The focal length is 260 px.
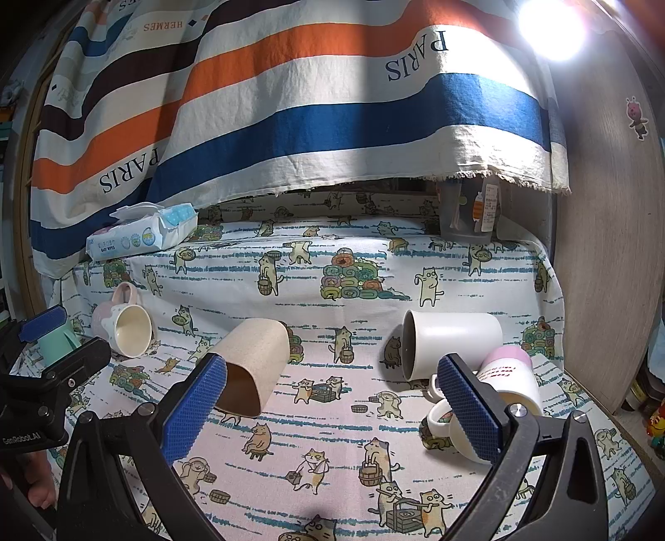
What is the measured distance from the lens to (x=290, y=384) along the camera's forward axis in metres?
0.276

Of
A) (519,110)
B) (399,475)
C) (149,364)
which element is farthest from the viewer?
(149,364)

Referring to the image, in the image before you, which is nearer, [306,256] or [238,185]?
[306,256]

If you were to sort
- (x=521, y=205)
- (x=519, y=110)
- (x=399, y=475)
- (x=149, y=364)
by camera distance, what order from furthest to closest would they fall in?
1. (x=521, y=205)
2. (x=149, y=364)
3. (x=519, y=110)
4. (x=399, y=475)

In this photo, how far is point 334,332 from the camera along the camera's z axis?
1.078 ft

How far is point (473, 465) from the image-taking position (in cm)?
14.6

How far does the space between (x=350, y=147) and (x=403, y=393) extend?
1.003 feet

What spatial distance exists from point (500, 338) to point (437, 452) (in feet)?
0.479

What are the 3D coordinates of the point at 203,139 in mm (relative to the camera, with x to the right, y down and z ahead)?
(-196, -213, 308)

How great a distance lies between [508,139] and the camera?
7.37 inches

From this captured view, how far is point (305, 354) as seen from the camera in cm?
33.1

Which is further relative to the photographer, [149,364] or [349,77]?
[149,364]

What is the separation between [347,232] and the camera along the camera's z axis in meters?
0.360

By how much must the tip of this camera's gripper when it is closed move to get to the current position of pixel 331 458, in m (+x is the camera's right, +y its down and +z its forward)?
(-0.002, 0.111, 0.045)

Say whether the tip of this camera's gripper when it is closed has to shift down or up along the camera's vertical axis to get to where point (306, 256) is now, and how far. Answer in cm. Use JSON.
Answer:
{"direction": "up", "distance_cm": 6.5}

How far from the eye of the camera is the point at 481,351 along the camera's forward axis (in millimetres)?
237

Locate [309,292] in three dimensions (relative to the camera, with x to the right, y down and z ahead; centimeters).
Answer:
(-2.8, 1.4, 31.1)

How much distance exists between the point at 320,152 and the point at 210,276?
215 millimetres

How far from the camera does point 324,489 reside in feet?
0.471

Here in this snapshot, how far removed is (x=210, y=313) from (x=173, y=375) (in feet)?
0.341

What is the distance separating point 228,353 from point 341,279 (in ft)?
0.513

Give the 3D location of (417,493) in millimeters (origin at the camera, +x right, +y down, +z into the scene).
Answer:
(64, 159, 133)

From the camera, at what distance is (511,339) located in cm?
30.3

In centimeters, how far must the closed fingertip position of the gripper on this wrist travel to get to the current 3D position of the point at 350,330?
20.0

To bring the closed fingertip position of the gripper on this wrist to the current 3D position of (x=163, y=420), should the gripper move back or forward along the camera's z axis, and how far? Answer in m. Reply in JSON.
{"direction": "back", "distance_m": 0.072}

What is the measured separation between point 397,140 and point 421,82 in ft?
0.292

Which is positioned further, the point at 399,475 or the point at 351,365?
the point at 351,365
